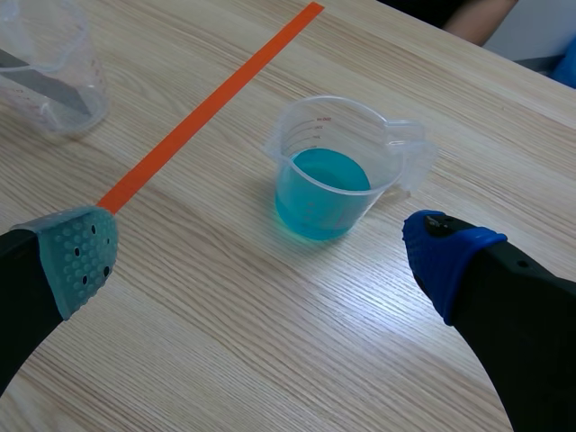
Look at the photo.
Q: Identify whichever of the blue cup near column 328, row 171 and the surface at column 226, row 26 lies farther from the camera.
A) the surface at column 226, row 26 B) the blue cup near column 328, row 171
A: A
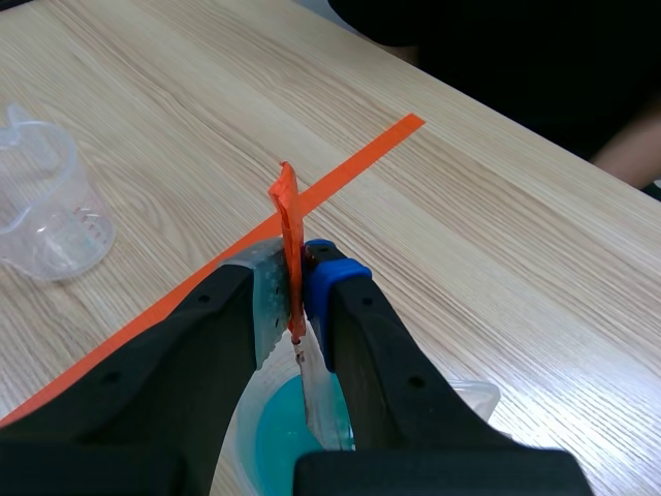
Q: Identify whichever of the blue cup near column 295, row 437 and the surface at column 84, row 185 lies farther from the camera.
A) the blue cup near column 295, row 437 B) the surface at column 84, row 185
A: B
